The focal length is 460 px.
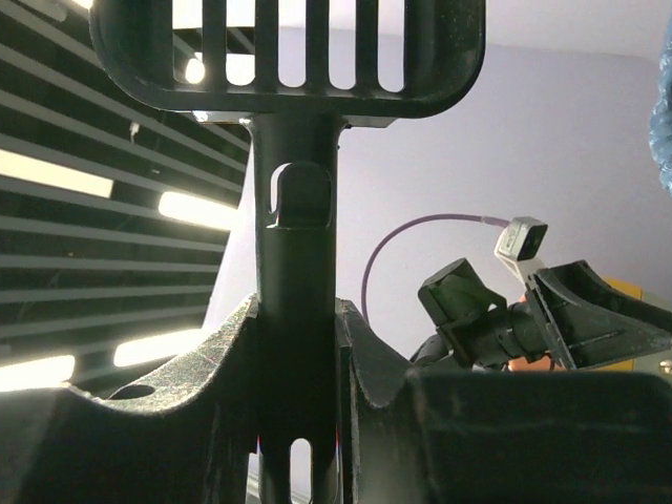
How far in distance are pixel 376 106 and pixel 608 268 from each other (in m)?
0.85

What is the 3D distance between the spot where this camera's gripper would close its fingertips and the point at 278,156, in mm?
53

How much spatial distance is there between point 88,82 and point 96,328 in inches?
45.94

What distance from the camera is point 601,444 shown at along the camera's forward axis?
0.03 metres

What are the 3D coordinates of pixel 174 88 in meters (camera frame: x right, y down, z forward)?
(-0.041, -0.041, 0.112)

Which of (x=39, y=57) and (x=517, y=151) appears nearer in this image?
(x=517, y=151)

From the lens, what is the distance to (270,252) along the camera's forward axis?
119 mm

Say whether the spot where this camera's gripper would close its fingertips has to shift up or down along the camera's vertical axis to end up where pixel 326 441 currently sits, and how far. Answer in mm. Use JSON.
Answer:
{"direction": "down", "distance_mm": 33}

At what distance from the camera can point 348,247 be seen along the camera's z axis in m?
0.97

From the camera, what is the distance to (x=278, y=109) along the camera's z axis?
116 millimetres

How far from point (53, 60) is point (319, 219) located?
79.93 inches

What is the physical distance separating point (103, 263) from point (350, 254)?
1.66 meters

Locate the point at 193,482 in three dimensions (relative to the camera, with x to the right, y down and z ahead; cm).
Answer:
(-2.0, 3.2, 6.3)

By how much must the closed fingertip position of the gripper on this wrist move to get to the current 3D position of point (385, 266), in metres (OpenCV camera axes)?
(0.112, 0.011, 0.791)

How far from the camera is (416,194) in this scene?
91.9 centimetres

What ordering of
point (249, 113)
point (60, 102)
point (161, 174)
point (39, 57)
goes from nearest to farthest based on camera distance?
1. point (249, 113)
2. point (39, 57)
3. point (60, 102)
4. point (161, 174)

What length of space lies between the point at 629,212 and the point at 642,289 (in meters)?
0.14

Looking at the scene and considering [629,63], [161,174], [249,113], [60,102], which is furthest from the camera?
[161,174]

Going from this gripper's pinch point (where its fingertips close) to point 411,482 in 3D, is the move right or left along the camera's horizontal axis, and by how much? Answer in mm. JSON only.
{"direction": "right", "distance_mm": 17}

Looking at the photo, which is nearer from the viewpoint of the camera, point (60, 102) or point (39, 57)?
point (39, 57)

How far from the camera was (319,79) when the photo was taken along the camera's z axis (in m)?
0.12

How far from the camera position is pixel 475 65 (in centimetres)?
12.4

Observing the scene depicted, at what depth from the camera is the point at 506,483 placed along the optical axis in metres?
0.03

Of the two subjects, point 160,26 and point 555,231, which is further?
point 555,231

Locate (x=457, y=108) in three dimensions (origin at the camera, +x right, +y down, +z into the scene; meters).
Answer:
(0.234, -0.278, 0.889)

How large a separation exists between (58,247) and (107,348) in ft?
2.17

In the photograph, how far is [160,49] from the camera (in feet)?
0.41
